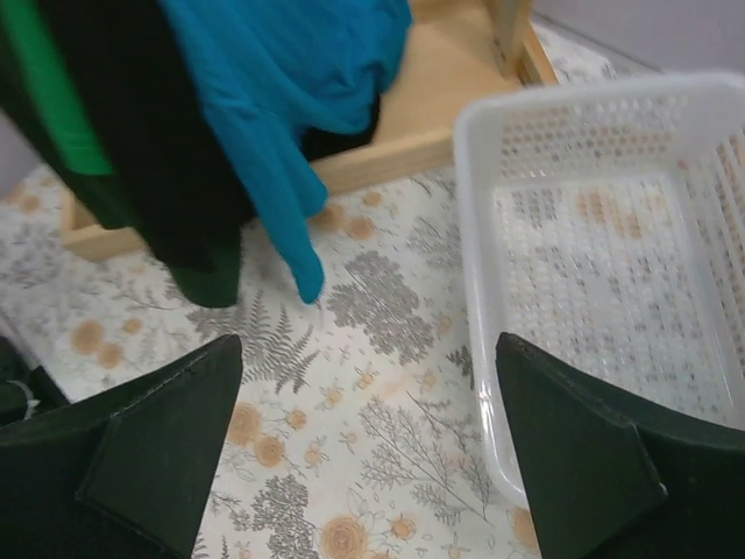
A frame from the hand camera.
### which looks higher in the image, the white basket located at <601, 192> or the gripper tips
The white basket located at <601, 192>.

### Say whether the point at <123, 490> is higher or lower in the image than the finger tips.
Lower.

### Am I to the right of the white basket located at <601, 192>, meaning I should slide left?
No.

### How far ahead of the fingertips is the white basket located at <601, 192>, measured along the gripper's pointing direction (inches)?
12.0 inches.

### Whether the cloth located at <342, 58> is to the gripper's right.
No.

